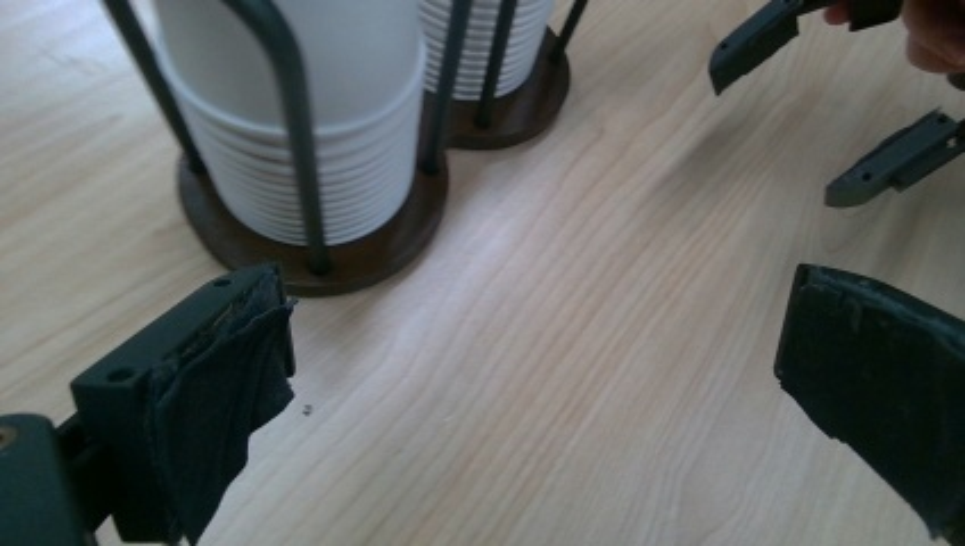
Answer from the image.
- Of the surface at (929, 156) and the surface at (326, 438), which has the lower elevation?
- The surface at (326, 438)
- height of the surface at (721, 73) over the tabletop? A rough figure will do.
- 5 cm
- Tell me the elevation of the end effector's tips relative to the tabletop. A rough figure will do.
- 9 cm
